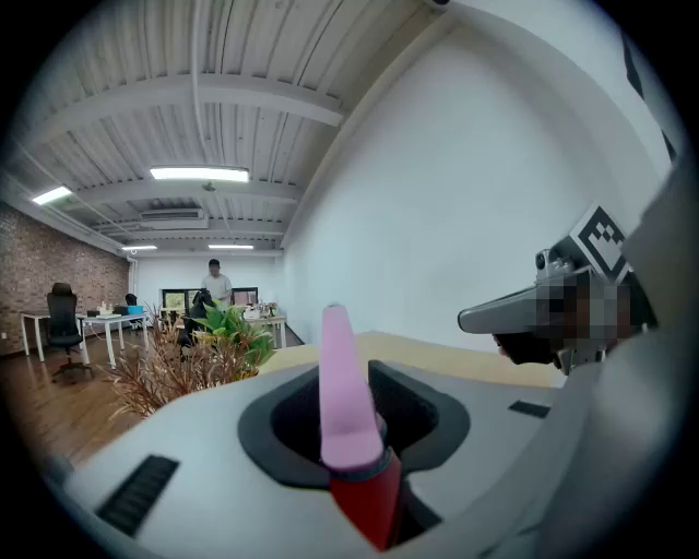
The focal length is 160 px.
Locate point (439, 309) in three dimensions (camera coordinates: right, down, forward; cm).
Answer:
(41.5, 14.0, 70.1)

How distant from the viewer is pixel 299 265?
2935 millimetres

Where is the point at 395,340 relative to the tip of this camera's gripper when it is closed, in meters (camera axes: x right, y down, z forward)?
(0.241, 0.276, 0.732)

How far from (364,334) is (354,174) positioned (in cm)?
135.7

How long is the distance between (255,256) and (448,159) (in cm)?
500.7

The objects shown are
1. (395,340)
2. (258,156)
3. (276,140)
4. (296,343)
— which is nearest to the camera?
(395,340)

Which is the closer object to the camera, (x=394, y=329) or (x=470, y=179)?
(x=470, y=179)

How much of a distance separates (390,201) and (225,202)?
11.619 feet

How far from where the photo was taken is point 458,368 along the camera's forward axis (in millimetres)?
436

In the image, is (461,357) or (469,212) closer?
(461,357)

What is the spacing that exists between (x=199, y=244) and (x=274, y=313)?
3802mm

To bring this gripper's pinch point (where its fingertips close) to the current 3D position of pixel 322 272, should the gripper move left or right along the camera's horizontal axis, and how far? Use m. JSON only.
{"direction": "left", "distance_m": 0.335}

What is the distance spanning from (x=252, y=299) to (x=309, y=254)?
9.813 feet

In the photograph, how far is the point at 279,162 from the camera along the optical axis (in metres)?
2.113

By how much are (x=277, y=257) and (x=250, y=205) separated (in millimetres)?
1799

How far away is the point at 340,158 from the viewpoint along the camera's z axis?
1.601 meters

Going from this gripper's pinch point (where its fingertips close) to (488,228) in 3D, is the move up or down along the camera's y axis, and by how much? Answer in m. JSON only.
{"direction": "up", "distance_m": 0.247}

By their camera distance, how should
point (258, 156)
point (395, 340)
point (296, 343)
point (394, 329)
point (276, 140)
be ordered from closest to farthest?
point (395, 340) → point (394, 329) → point (276, 140) → point (258, 156) → point (296, 343)

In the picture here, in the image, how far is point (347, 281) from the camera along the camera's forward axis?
4.768 ft

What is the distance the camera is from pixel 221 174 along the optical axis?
137.2 cm

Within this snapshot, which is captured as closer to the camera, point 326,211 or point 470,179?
point 470,179

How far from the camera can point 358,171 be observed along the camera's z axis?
1.290m

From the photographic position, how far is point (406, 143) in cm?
81.7

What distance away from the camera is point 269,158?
78.98 inches

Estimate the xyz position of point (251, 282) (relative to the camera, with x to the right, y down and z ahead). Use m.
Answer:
(-2.813, 0.086, 4.327)

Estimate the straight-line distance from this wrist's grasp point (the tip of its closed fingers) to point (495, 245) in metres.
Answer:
0.677

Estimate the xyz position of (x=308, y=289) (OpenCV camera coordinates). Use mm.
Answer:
(-629, 163, 2466)
